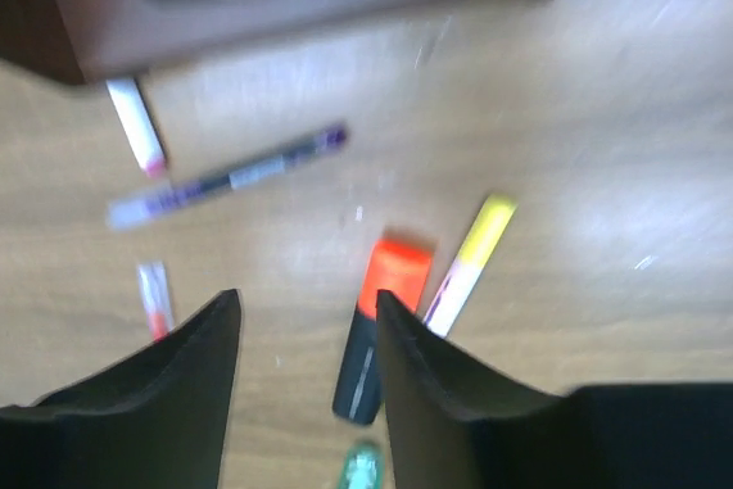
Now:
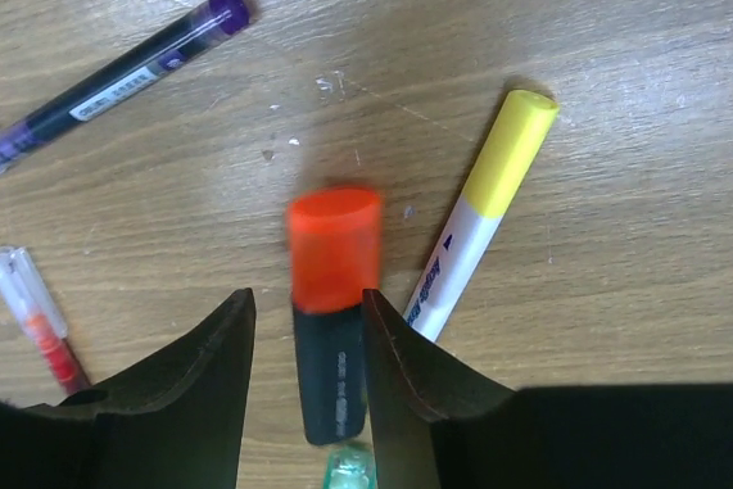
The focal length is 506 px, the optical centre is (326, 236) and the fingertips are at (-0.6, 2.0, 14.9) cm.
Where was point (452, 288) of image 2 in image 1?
[448, 316]
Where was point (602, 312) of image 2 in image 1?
[546, 346]
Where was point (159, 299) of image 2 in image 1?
[248, 313]
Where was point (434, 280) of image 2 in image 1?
[436, 310]
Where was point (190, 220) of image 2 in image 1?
[283, 258]
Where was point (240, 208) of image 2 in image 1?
[317, 253]
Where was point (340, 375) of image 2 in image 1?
[365, 368]
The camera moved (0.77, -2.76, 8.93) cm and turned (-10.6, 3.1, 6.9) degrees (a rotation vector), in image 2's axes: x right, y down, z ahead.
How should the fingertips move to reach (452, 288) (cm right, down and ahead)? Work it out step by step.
In image 1: (448, 316)
Lens distortion: small
Without the rotation = (448, 316) rotated by (10.6, -3.1, -6.9) degrees = (421, 208)
Disparity in y = 208 - 288 = -80 px
Pixels from centre = 208 - 236 = -28 px
Depth = (focal length × move down - pixels from centre × move ahead) / disparity = (506 × (-2.76) - (-28) × 8.93) / (-80) = (-1396.56 - (-250.04)) / (-80) = -1146.52 / (-80) = 14.3 cm
Right of the camera = (x - centre x) × depth / focal length = (452 - 326) × 14.3 / 506 = 3.6 cm
Down from the camera = (y - centre y) × depth / focal length = (288 - 236) × 14.3 / 506 = 1.5 cm
From the fingertips = (right, down, depth) - fingertips = (3.6, 1.5, 14.3) - (-0.6, 2.0, 14.9) = (4.2, -0.5, -0.6) cm
Would closing now pinch that exact spot? maybe
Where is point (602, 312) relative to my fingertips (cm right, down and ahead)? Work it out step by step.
In image 1: (546, 346)
Lens distortion: small
Without the rotation = (546, 346) rotated by (10.6, -3.1, -6.9) degrees = (516, 225)
Disparity in y = 225 - 312 = -87 px
Pixels from centre = 225 - 236 = -11 px
Depth = (focal length × move down - pixels from centre × move ahead) / disparity = (506 × (-2.76) - (-11) × 8.93) / (-87) = (-1396.56 - (-98.23)) / (-87) = -1298.33 / (-87) = 14.9 cm
Right of the camera = (x - centre x) × depth / focal length = (602 - 326) × 14.9 / 506 = 8.1 cm
Down from the camera = (y - centre y) × depth / focal length = (312 - 236) × 14.9 / 506 = 2.2 cm
From the fingertips = (right, down, depth) - fingertips = (8.1, 2.2, 14.9) - (-0.6, 2.0, 14.9) = (8.7, 0.2, 0.0) cm
Would closing now pinch that exact spot? no
